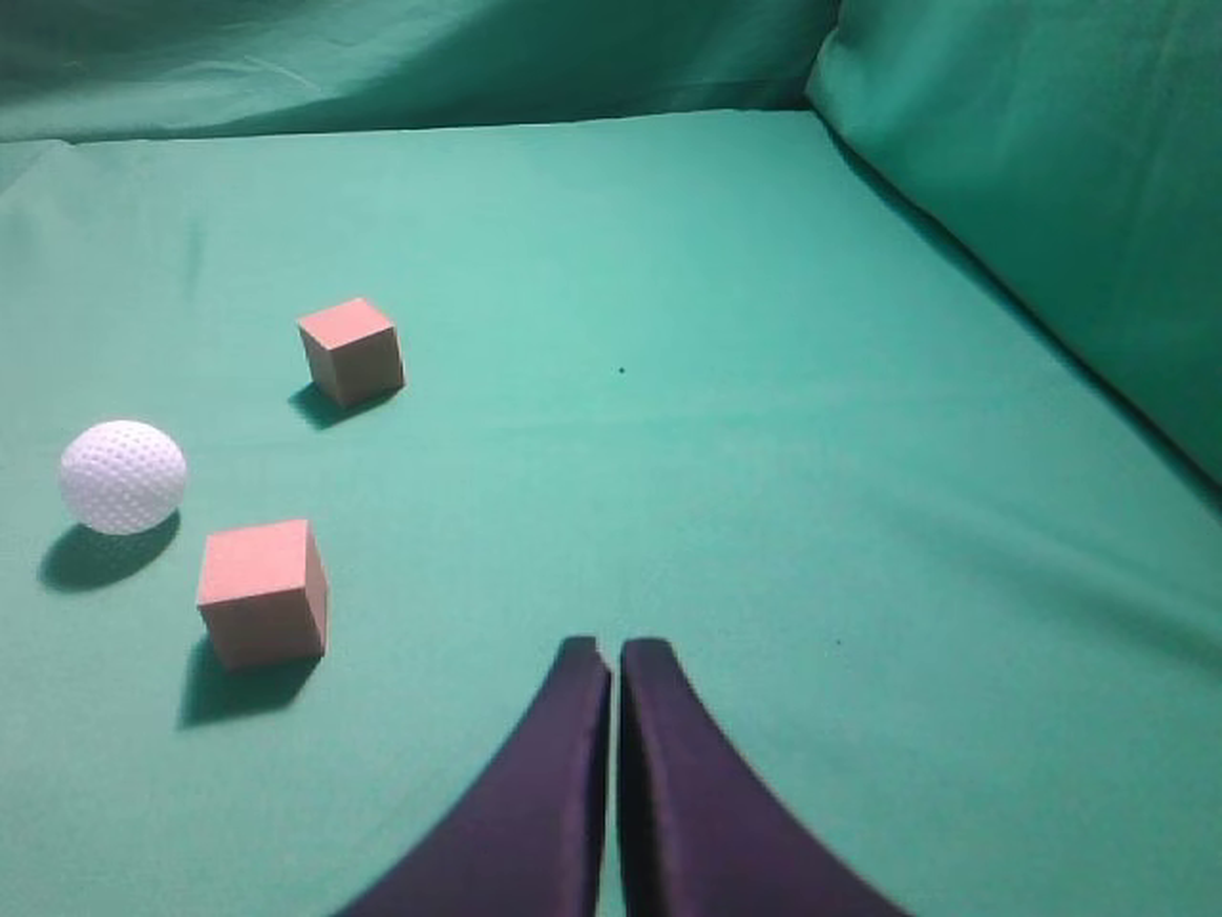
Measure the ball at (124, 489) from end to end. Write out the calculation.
Actual size ≈ 3.9 cm
Opposite edges: (124, 421), (124, 535)
Size in the image = 535 - 421 = 114 px
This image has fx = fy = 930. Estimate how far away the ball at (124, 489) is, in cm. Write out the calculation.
Distance = focal length * actual size / size in the image = 930 * 3.9 / 114 = 31.8 cm
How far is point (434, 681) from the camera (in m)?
0.278
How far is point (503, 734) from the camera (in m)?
0.262
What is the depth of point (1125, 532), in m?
0.319
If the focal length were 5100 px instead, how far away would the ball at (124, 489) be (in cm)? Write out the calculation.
Distance = focal length * actual size / size in the image = 5100 * 3.9 / 114 = 174.5 cm
